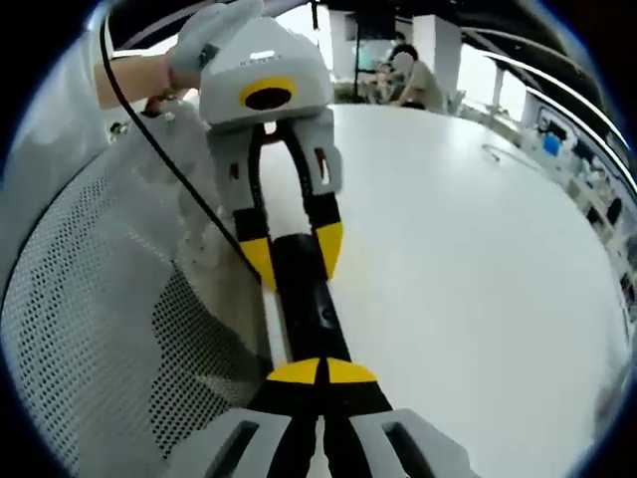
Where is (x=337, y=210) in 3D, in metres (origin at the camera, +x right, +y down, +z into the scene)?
(0.013, -0.033, 0.148)

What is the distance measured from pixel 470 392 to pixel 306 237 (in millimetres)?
197

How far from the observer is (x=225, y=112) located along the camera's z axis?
80 mm

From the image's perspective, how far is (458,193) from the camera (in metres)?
0.261

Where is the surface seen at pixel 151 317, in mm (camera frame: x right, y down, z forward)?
(-136, 49, 125)

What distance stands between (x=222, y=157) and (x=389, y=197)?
0.659 feet

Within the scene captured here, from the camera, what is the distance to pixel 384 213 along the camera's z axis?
228 mm

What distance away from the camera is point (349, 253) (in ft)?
0.638

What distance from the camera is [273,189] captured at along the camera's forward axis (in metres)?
0.262

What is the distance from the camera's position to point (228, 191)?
0.129 meters

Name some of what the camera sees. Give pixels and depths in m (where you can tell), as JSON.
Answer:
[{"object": "black cable", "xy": [173, 166]}, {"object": "remote", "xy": [308, 309], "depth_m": 0.143}]

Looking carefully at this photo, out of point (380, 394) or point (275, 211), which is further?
point (275, 211)

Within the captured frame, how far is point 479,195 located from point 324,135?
0.293 m

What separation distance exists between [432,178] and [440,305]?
0.222 meters

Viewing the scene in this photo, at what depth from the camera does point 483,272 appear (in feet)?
0.572

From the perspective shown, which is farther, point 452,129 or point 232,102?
point 452,129

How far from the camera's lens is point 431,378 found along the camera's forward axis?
0.120m

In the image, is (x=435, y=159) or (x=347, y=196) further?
(x=435, y=159)
